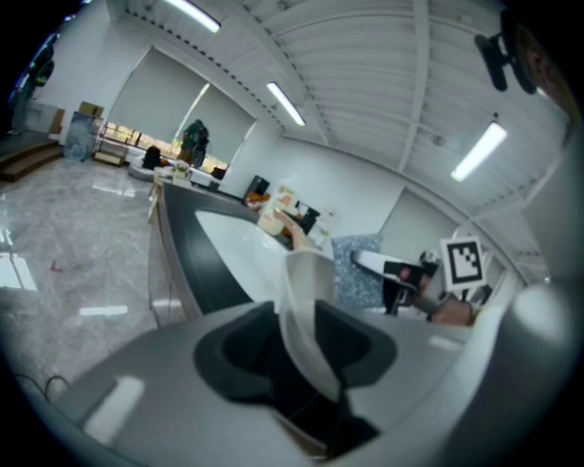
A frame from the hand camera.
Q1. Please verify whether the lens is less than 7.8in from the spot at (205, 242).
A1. no

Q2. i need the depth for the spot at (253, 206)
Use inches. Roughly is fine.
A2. 118in

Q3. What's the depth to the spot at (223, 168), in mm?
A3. 3476mm

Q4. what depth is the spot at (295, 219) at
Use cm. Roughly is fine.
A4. 51cm

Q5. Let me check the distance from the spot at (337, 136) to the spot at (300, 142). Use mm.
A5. 1177mm

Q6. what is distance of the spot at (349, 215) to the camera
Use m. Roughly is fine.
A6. 2.95m

